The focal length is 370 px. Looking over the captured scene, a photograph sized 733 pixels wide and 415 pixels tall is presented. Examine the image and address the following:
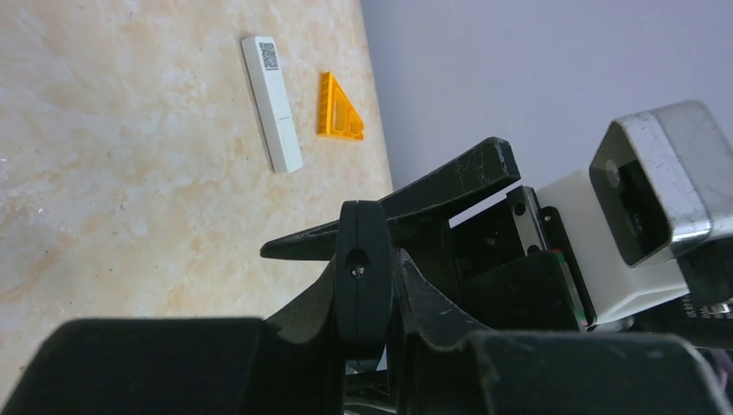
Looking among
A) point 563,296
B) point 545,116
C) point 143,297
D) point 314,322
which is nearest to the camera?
point 314,322

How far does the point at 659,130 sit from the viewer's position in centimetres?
10.7

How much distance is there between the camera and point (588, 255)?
0.14 meters

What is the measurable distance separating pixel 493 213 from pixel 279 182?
1.054 ft

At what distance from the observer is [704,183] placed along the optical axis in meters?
0.10

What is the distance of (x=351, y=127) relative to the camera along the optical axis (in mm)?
634

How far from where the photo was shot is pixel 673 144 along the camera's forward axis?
4.14 inches

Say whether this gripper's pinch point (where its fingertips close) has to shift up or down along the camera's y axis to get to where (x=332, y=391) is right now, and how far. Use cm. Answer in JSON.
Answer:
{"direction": "down", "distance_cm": 2.6}

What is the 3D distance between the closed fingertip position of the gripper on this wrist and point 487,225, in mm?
64

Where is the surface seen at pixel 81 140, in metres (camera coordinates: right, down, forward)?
(-0.196, -0.045, 0.249)

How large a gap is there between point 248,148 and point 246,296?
15.8cm

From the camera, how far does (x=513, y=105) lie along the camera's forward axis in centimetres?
72.3

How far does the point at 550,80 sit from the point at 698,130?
66.0 centimetres

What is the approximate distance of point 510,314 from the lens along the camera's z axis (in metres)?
0.15

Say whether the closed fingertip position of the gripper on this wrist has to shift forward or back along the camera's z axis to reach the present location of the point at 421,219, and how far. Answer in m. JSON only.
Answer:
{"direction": "forward", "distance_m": 0.025}

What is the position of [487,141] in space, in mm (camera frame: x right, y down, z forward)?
(49, -28, 159)

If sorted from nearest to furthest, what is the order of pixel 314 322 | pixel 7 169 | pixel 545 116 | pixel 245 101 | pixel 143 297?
pixel 314 322
pixel 7 169
pixel 143 297
pixel 245 101
pixel 545 116

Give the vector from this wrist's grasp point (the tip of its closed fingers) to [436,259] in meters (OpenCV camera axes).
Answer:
(0.032, 0.007, 0.037)

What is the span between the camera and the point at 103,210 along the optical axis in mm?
260

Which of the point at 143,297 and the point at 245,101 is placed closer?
the point at 143,297

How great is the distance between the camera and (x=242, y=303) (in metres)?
0.38

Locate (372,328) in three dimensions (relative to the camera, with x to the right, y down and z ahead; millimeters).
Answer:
(0, 28, 88)

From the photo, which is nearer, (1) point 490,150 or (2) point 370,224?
(2) point 370,224

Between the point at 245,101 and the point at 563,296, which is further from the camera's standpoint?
the point at 245,101

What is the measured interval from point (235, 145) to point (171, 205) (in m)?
0.10

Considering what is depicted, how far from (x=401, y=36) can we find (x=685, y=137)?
2.352ft

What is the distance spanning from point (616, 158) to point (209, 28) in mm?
369
